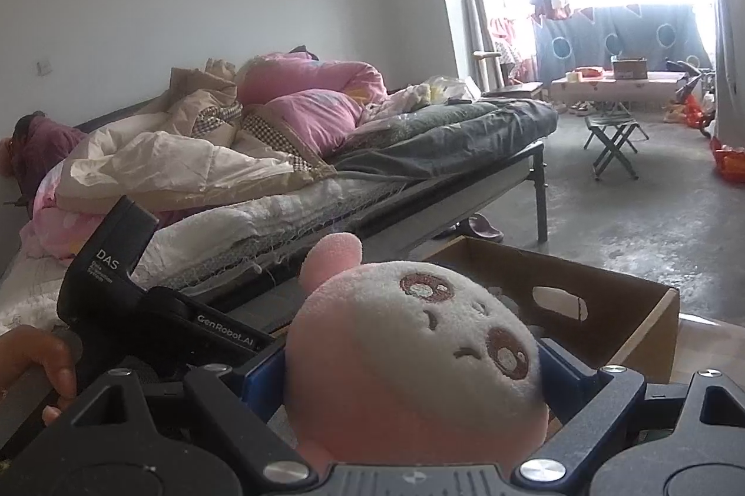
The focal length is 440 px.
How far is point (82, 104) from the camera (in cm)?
186.4
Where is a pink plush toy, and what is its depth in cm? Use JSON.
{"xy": [411, 357], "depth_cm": 9.9}
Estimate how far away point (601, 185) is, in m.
2.020
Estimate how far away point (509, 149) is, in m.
1.185
